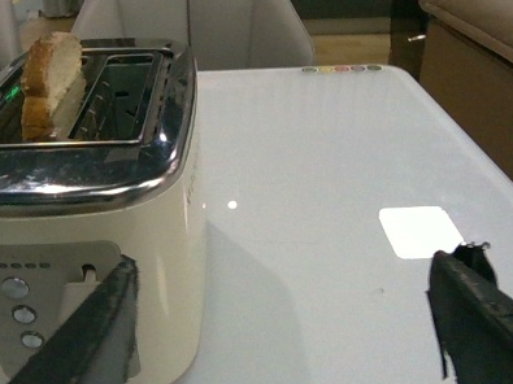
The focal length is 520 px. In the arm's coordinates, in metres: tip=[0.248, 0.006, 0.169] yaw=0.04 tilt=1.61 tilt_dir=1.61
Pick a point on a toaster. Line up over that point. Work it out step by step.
Toaster: at (62, 223)
Where the gripper would land: below the image
Gap right in the image ≈ -0.087 m
Gap up in the image ≈ 0.129 m
Image right, in the arm's axes = (cos(yaw), sin(yaw)) = (cos(0.04), sin(0.04)) = (0.999, 0.040)
Image up, in the arm's axes = (-sin(yaw), cos(yaw)) = (-0.040, 0.999)
Move = gap right × image right + gap up × image up = -0.087 × (0.999, 0.040) + 0.129 × (-0.040, 0.999) = (-0.092, 0.125) m
New position = tip + move = (0.248, 0.006) + (-0.092, 0.125) = (0.156, 0.131) m
Length of the move = √((-0.092)² + 0.125²) = 0.155 m
Lined up before moving (within 0.02 m)? 0.155 ≥ 0.02, so no
